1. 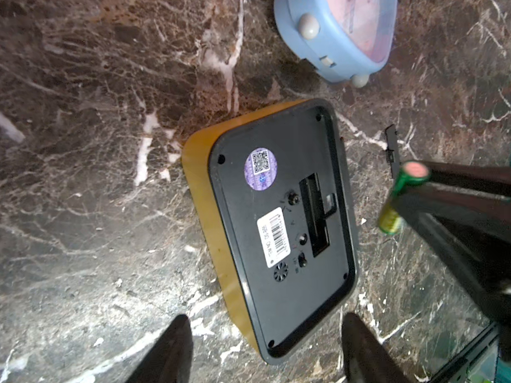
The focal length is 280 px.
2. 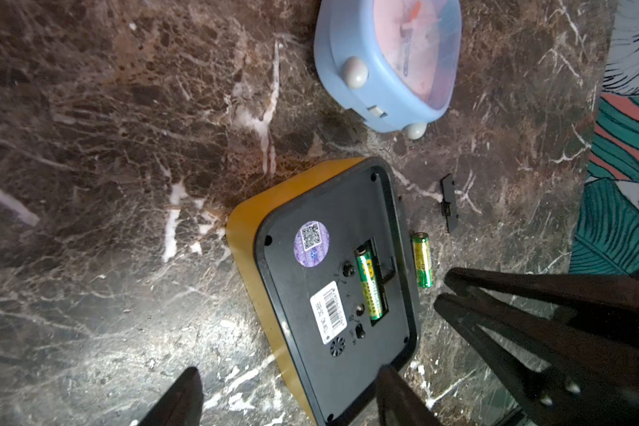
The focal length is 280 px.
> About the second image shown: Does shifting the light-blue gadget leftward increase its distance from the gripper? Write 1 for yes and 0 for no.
0
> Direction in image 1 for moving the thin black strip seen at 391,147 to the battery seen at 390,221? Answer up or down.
down
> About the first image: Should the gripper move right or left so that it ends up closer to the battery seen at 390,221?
right
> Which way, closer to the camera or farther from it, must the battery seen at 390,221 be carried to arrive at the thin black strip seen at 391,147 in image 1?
farther
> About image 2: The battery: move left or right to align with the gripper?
left
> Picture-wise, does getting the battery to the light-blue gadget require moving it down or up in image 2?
up
